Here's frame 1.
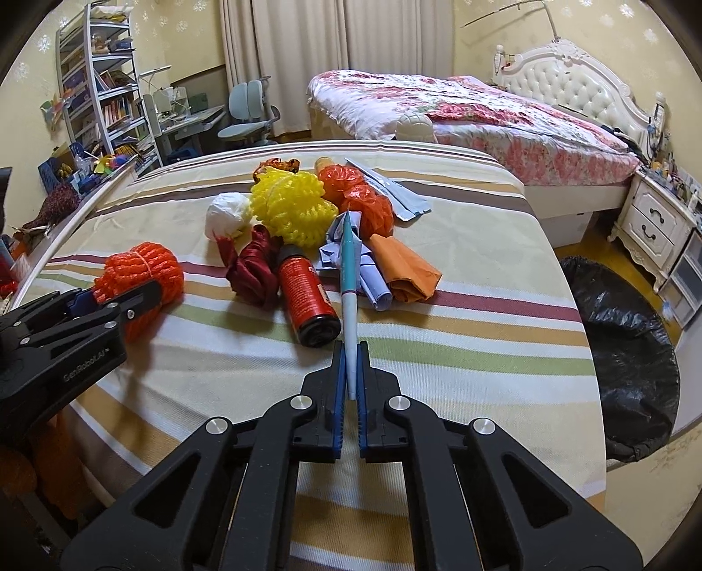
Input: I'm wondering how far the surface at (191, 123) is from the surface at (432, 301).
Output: 218.7 cm
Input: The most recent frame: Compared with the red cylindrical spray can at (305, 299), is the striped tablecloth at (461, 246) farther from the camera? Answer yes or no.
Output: yes
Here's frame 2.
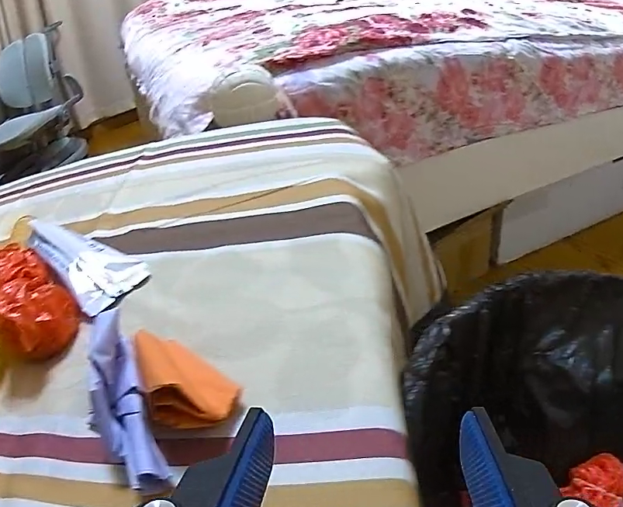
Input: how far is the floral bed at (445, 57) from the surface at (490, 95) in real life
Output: 13.9 cm
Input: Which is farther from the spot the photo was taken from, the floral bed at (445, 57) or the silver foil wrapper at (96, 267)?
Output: the floral bed
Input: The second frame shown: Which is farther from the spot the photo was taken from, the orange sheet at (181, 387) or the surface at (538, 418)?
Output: the surface at (538, 418)
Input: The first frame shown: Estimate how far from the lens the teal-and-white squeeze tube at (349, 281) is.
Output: 13.6 cm
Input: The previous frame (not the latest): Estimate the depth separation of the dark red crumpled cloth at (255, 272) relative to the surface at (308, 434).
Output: 8.2 cm
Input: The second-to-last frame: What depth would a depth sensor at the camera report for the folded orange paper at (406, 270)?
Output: 14.8 cm
